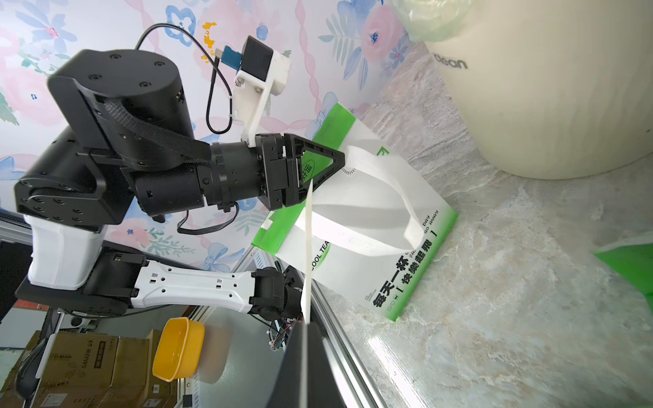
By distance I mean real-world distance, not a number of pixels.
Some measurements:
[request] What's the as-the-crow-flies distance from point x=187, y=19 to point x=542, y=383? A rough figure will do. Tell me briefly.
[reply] Close to 778 mm.
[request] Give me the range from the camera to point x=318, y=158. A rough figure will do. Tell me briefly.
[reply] Point x=318, y=158 sits about 259 mm away.
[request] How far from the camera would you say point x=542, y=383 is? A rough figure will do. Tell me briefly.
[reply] I'd estimate 265 mm.
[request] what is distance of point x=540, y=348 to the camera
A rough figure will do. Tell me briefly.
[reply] The depth is 276 mm.
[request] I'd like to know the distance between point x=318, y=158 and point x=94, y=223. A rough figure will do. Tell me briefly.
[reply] Somewhere around 216 mm.
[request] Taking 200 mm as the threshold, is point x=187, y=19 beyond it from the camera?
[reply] yes
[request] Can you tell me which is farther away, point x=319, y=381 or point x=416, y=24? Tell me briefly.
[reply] Point x=416, y=24.
